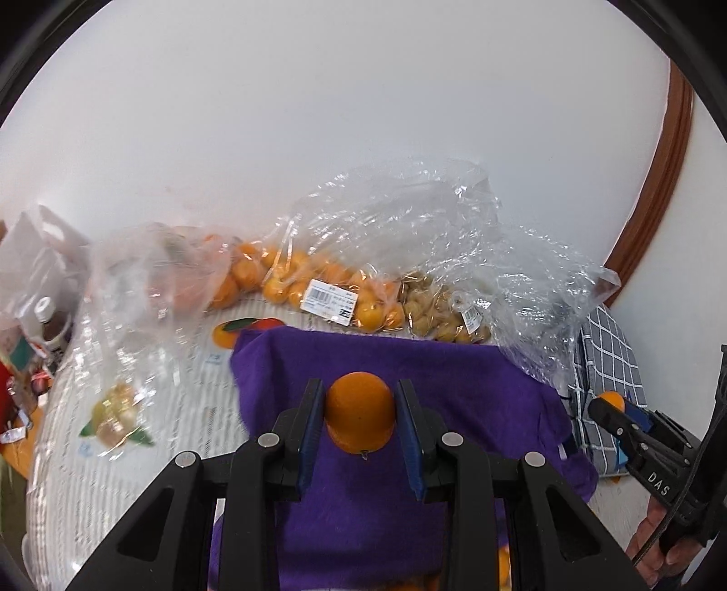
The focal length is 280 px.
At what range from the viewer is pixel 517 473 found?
63 millimetres

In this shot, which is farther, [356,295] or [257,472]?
[356,295]

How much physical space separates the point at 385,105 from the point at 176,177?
0.284 metres

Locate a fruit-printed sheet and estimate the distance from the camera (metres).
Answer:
(150, 409), 0.189 metres

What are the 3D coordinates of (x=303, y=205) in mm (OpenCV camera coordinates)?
(-63, -124, 296)

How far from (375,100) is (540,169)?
27.8 cm

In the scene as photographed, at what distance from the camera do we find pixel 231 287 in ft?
0.960

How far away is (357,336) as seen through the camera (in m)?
0.265

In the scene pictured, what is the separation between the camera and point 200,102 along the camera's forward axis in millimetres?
222

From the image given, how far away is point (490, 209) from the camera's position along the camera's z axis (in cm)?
33.3

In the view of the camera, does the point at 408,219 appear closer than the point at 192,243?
No

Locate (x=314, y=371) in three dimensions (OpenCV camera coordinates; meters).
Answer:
(-0.042, 0.051, 0.253)

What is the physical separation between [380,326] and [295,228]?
14.8 cm

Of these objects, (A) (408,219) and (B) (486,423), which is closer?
(B) (486,423)

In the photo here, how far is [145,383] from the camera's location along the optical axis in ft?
0.654

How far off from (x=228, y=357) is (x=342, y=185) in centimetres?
21.6

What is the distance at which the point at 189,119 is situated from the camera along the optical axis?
9.18 inches

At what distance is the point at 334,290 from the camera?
0.310m

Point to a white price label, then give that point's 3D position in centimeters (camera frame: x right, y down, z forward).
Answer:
(331, 303), at (-3.1, -1.3, 30.7)

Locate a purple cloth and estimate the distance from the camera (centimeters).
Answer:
(454, 390), 28.2 centimeters
